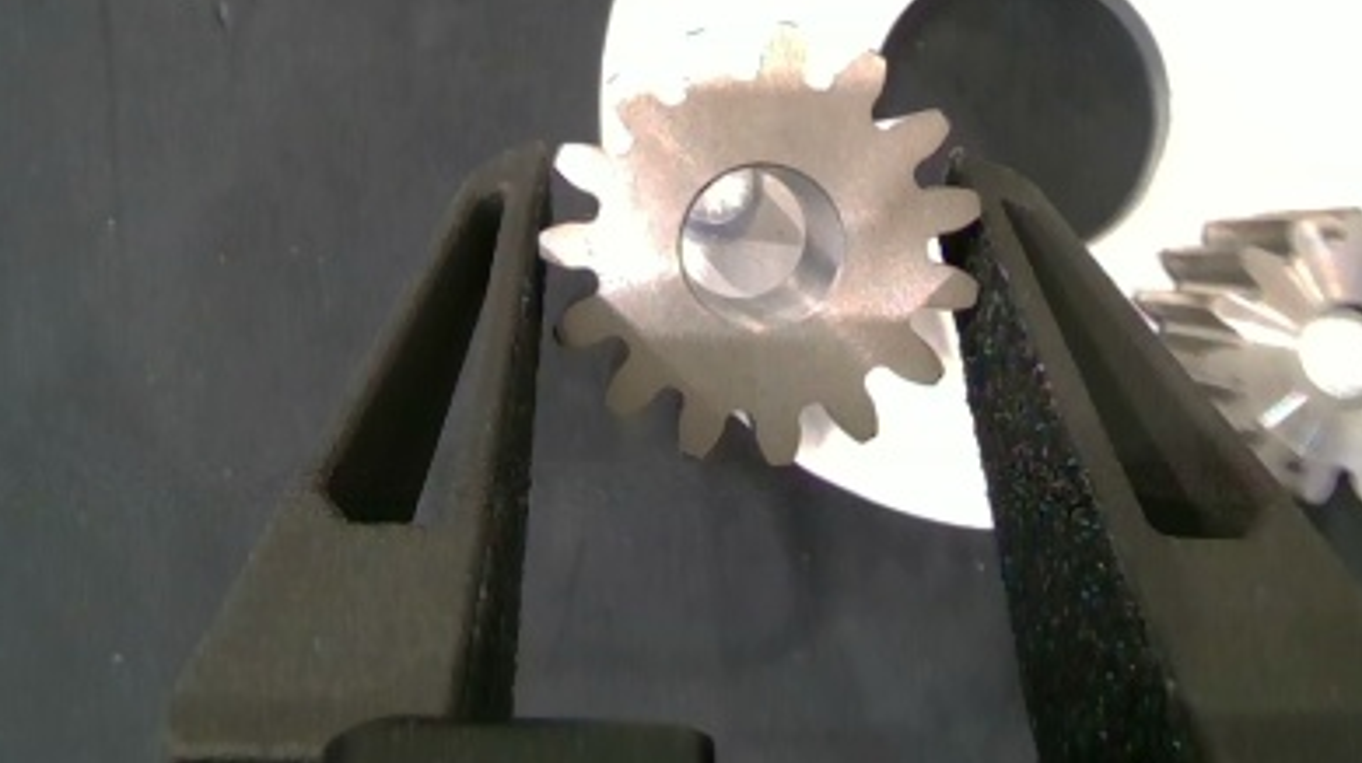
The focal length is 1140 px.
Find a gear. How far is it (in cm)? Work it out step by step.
Location: (723, 316)
Edges: (581, 346), (923, 186)
Apparent span = √((923 - 581)² + (346 - 186)²) = 378 px
True span ≈ 3.5 cm
Depth = focal length × true span / apparent span = 1140 × 3.5 / 378 = 10.6 cm
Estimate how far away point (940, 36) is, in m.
0.198
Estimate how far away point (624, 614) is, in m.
0.197
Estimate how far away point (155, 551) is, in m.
0.195
